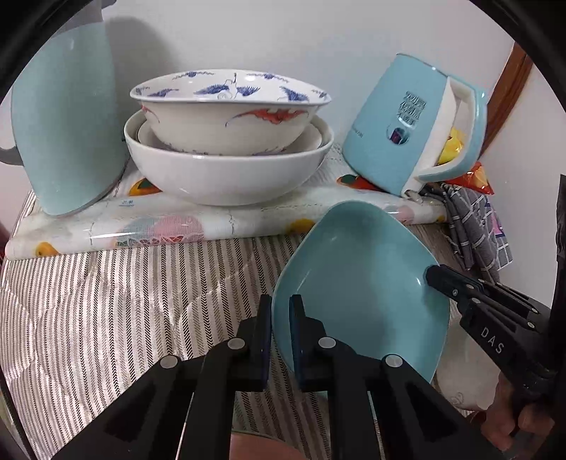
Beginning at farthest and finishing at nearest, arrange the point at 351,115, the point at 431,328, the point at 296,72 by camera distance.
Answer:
the point at 351,115 > the point at 296,72 > the point at 431,328

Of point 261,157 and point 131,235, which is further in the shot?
point 131,235

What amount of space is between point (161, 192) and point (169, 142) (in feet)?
0.24

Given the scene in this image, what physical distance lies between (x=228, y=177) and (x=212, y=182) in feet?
0.04

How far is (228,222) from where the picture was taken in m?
0.17

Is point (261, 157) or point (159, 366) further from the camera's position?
point (261, 157)

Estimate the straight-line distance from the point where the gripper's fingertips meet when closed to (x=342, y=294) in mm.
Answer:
46

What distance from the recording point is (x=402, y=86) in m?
0.18

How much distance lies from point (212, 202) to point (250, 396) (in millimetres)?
144

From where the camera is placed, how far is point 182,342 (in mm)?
130

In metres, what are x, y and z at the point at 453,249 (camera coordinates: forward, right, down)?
(0.270, 0.283, 0.007)

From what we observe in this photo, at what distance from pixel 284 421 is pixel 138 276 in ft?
0.51

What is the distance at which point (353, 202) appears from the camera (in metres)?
0.16

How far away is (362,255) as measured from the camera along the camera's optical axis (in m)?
0.16

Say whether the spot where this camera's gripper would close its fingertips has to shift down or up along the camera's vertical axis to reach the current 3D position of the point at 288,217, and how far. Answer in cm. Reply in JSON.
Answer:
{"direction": "up", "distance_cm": 5.9}

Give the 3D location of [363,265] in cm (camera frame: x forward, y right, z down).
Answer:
(15.8, 6.4, 1.5)

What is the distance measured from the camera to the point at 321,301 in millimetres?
138

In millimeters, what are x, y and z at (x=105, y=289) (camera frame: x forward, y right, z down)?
(130, -139, 35)

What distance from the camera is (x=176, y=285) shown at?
15.1 cm

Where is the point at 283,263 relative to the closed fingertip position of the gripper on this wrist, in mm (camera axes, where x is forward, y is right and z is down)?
(54, 4, -20)

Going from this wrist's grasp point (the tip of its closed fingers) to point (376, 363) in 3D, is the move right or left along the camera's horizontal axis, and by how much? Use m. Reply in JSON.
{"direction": "right", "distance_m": 0.036}

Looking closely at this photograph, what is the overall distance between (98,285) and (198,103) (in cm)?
15.5

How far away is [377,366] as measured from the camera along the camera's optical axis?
0.214 ft

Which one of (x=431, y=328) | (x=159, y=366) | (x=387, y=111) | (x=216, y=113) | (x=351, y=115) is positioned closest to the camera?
(x=159, y=366)

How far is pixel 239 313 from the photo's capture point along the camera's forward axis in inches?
6.02

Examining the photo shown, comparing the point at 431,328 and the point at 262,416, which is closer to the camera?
the point at 262,416
